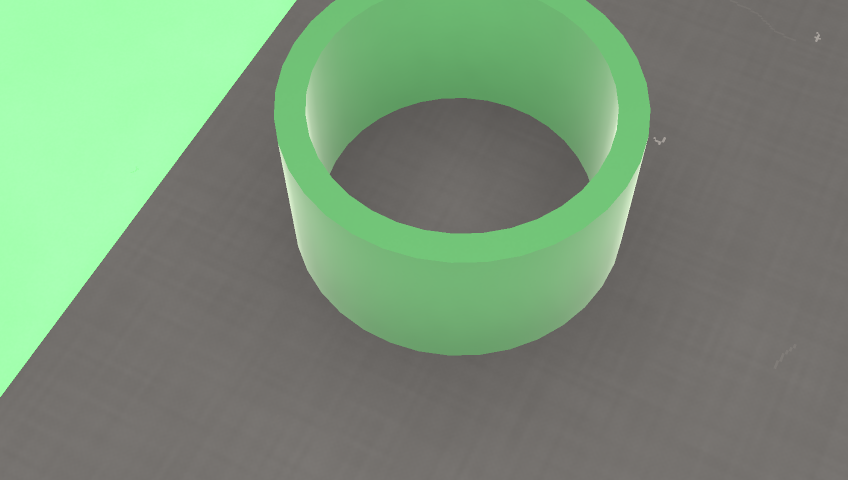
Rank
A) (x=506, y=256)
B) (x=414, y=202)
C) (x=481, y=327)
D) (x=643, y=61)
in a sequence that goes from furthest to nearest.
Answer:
1. (x=643, y=61)
2. (x=414, y=202)
3. (x=481, y=327)
4. (x=506, y=256)

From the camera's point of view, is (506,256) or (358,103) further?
(358,103)

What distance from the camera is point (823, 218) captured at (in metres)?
0.326

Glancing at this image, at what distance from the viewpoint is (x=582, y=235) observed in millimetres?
272

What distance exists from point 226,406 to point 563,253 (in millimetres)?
94

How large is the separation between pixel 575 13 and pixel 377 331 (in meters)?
0.096

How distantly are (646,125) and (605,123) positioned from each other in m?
0.023

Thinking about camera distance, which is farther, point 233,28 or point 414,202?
point 233,28

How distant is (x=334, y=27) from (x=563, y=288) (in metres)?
0.087

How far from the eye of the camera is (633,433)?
29.4 centimetres

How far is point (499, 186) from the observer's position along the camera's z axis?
332 mm

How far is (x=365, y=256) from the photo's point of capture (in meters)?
0.274

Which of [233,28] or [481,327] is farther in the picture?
[233,28]

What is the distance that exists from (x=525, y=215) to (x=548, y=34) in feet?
0.164

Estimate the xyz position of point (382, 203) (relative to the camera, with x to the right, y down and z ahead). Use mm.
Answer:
(-12, -10, 330)

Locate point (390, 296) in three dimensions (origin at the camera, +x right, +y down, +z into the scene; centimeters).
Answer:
(-0.8, 1.4, 28.5)

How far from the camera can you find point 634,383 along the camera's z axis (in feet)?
0.988

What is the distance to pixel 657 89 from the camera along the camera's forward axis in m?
0.350

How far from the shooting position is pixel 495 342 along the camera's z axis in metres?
0.301

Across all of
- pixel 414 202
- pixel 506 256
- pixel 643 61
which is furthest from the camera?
pixel 643 61

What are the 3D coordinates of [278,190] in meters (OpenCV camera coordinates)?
(-0.041, -0.014, 0.332)

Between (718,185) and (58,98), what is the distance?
194mm

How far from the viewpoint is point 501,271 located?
10.61 inches
